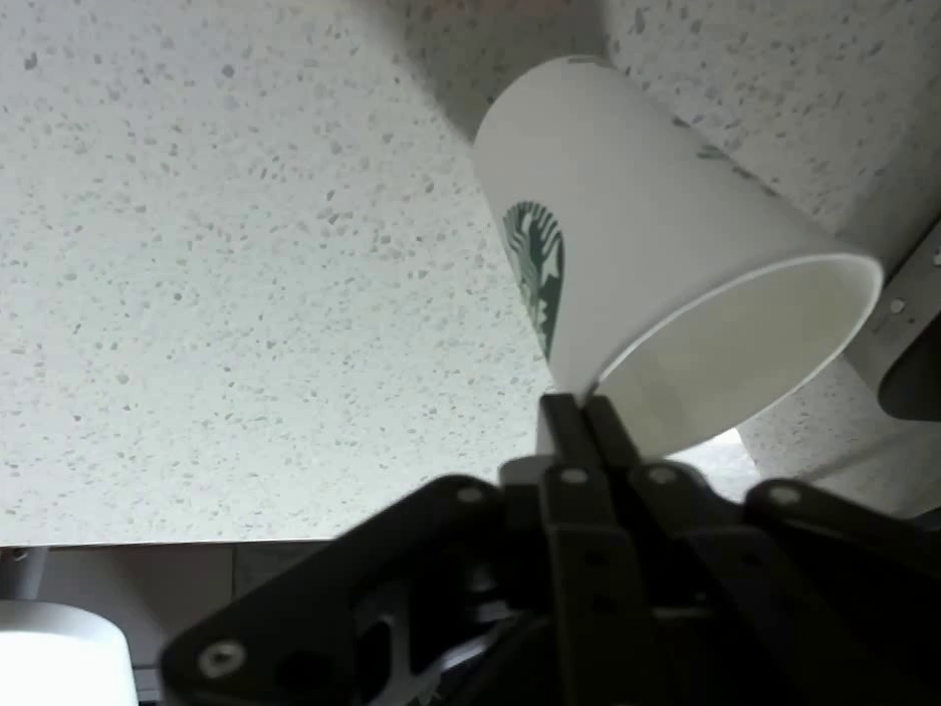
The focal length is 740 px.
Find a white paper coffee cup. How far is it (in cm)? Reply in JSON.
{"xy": [654, 204], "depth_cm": 15.8}
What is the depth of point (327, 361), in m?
0.290
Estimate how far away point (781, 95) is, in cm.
24.0
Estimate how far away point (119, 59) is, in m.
0.200
